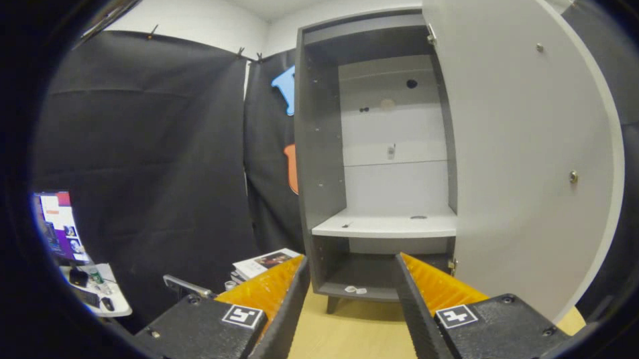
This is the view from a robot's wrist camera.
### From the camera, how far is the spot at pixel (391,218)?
About 57.2 centimeters from the camera.

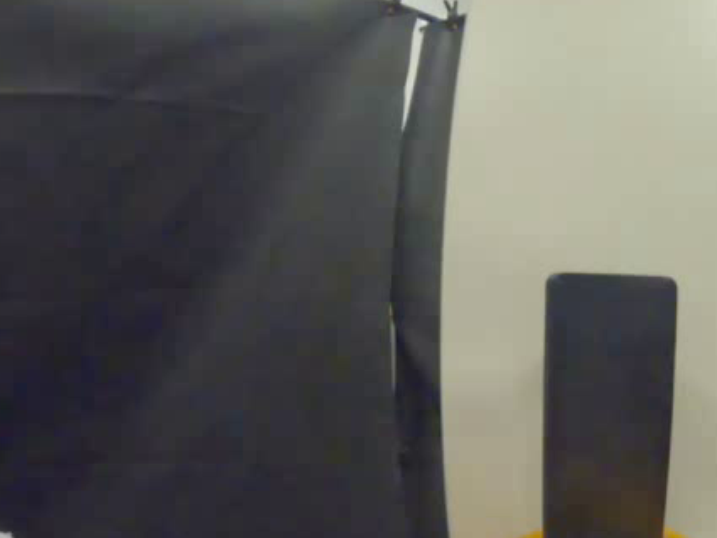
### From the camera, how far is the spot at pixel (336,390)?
About 111.7 centimeters from the camera.

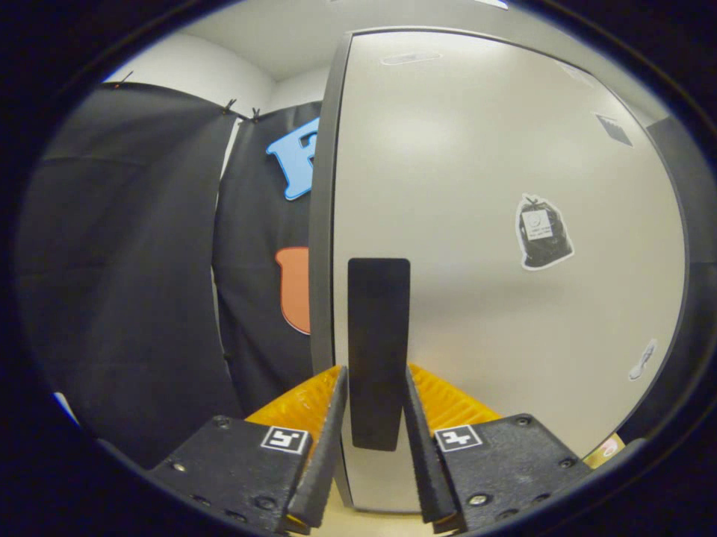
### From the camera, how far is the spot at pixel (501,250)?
About 12.4 centimeters from the camera.

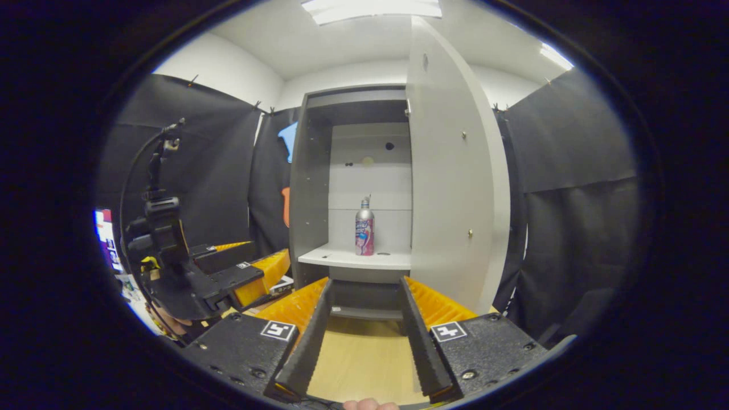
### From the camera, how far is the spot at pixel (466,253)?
About 14.2 centimeters from the camera.

